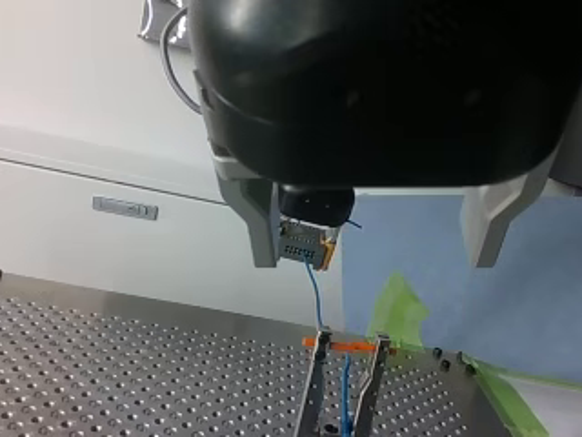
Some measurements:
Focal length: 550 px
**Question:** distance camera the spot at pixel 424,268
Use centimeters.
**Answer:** 95.0

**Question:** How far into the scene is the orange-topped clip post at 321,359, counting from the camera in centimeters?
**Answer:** 21.6

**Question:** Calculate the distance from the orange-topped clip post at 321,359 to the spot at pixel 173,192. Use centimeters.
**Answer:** 90.0

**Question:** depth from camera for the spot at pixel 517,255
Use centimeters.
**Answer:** 96.1

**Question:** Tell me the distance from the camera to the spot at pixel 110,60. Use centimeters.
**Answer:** 125.7

